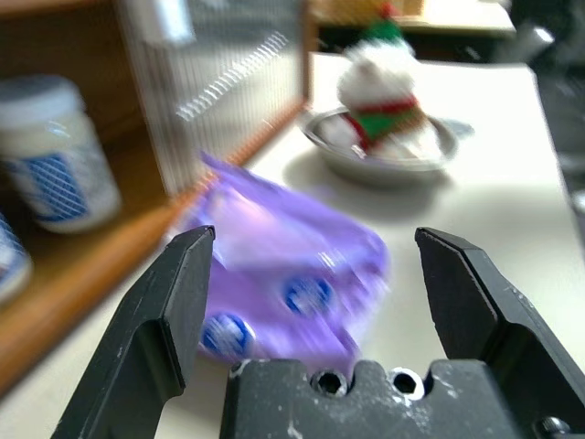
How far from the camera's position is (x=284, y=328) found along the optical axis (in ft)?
0.563

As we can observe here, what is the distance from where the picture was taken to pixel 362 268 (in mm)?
192

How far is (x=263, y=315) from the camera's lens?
177 mm

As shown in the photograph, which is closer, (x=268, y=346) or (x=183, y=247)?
(x=183, y=247)

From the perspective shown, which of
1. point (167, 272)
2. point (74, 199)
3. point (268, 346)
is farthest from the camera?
point (74, 199)

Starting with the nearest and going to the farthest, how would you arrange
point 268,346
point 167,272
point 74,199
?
1. point 167,272
2. point 268,346
3. point 74,199

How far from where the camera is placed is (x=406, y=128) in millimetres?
338

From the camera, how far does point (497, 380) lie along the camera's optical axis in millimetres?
73

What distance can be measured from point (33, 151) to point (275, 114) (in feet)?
0.863

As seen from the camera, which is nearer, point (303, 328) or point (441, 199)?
point (303, 328)

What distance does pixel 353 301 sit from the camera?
0.185m

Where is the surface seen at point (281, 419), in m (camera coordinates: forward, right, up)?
(0.055, -0.002, -0.030)

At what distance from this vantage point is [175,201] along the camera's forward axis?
294 mm

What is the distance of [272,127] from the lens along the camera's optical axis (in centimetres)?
42.2

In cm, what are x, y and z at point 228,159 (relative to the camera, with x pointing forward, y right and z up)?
(35.6, -6.4, 6.0)

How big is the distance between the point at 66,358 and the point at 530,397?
210 mm

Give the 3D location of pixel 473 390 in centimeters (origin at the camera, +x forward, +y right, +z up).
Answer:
(5.9, 3.0, -2.8)

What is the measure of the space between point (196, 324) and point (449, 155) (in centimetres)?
31.8

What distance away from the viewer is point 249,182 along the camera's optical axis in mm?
214

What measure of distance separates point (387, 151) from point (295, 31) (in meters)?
0.206

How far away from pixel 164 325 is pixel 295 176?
28.0 centimetres

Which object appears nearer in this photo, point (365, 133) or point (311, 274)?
point (311, 274)

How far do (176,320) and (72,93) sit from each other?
23.3cm
